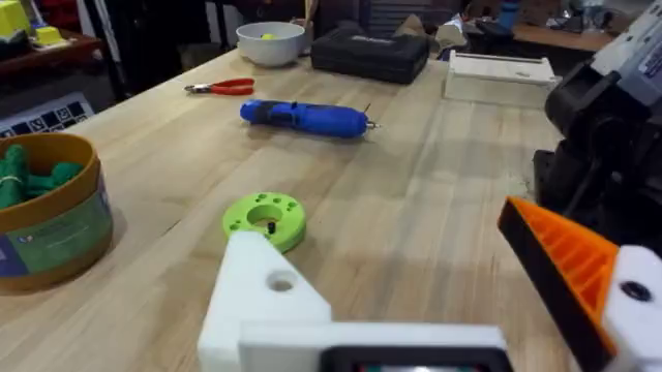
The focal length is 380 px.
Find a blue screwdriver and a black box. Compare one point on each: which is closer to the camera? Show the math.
Blue screwdriver: at (341, 122), depth ≈ 56.4 cm
Black box: at (389, 60), depth ≈ 75.8 cm
Comparison: 56.4 < 75.8
Closer: blue screwdriver
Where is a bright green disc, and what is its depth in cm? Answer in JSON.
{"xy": [263, 208], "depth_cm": 42.1}
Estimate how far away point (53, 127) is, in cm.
141.6
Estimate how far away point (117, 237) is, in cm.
40.6
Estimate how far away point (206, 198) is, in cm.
46.2
